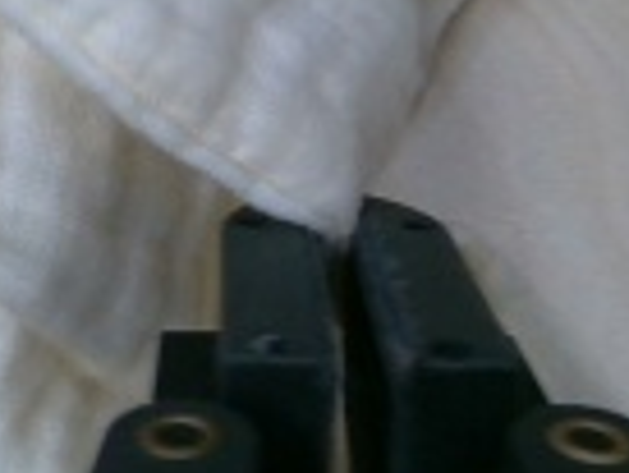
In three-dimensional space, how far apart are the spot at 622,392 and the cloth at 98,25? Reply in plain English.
It comes to 8.3 centimeters.

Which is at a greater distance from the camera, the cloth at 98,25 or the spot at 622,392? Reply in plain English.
The spot at 622,392 is farther.

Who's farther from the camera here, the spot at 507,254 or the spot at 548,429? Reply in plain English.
The spot at 507,254.

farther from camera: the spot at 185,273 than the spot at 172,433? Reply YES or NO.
YES

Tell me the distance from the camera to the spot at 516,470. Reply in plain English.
That's 6.7 centimeters.

